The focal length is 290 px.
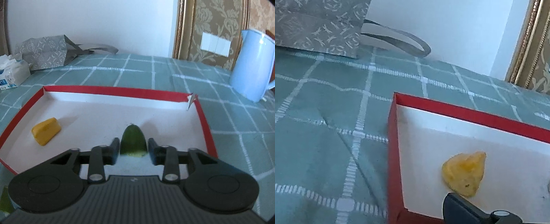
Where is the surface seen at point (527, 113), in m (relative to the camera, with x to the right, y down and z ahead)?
(0.224, 0.001, 0.529)

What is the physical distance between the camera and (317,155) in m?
0.242

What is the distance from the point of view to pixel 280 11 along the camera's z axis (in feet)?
1.425

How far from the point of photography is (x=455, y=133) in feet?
1.148

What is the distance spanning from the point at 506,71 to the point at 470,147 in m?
0.504

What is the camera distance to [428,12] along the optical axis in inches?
30.15

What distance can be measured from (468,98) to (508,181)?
8.84 inches

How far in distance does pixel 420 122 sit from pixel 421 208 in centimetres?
13.5

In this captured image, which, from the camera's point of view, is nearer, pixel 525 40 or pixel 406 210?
pixel 406 210

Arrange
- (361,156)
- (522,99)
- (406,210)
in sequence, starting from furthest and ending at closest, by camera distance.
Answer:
(522,99) → (361,156) → (406,210)

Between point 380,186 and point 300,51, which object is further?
point 300,51

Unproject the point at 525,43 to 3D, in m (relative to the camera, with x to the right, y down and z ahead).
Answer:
(0.308, -0.184, 0.726)

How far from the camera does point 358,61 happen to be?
19.25 inches

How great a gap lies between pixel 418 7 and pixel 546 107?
41.7 centimetres

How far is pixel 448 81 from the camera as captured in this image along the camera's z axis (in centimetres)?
53.5

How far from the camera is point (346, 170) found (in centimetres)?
23.6

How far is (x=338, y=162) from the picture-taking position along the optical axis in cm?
24.2

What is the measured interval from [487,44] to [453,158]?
63.7cm

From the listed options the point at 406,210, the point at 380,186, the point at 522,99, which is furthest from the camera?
the point at 522,99

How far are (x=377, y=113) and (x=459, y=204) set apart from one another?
233 millimetres

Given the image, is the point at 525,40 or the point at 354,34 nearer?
the point at 354,34

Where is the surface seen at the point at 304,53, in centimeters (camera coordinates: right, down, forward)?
(-18.0, -10.2, 46.2)

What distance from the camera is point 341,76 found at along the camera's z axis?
16.40 inches
